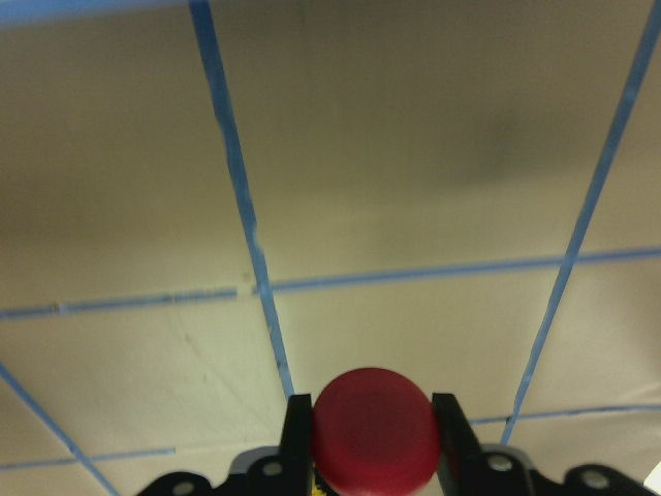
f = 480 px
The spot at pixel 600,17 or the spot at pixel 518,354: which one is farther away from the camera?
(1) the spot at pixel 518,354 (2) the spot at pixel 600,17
(1) the spot at pixel 518,354
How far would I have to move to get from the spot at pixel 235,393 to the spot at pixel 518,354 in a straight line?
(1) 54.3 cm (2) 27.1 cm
(2) 27.1 cm
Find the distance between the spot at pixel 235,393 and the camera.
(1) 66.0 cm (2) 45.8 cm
(2) 45.8 cm
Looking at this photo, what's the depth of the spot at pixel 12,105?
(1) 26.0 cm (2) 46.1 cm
(1) 26.0 cm
